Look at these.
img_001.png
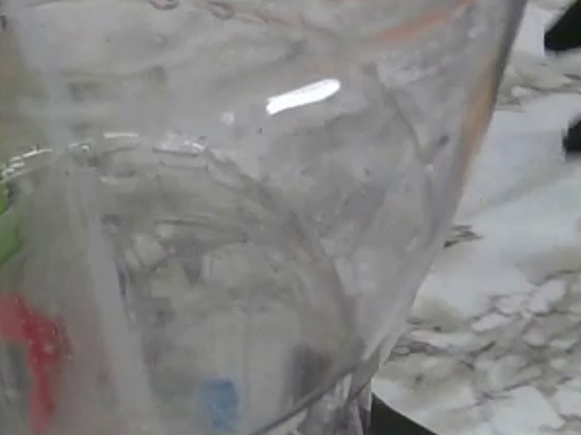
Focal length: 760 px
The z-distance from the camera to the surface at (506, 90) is 23 in.
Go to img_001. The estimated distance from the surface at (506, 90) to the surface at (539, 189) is 3 in.
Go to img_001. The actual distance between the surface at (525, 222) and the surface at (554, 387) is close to 5 in.
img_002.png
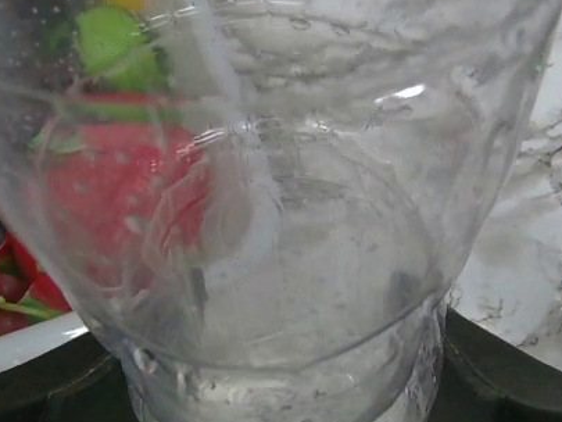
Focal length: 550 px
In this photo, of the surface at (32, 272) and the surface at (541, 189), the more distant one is the surface at (541, 189).
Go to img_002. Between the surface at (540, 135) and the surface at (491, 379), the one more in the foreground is the surface at (491, 379).
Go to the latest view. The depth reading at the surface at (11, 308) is 11 in.
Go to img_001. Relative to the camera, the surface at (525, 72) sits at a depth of 24 in.
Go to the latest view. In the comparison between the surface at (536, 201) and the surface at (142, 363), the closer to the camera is the surface at (142, 363).
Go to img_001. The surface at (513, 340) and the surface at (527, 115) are 7 in apart.
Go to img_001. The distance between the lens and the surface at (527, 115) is 23 in.
